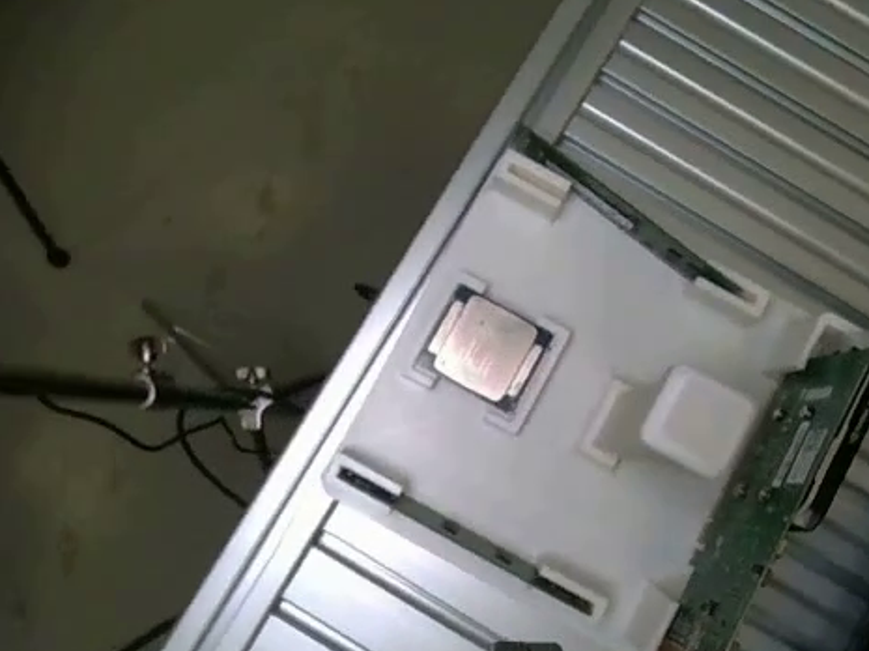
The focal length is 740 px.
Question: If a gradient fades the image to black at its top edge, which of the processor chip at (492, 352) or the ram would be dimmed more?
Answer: the processor chip

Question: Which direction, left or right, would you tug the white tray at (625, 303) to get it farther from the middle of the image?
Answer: right

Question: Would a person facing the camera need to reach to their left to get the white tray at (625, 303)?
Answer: yes

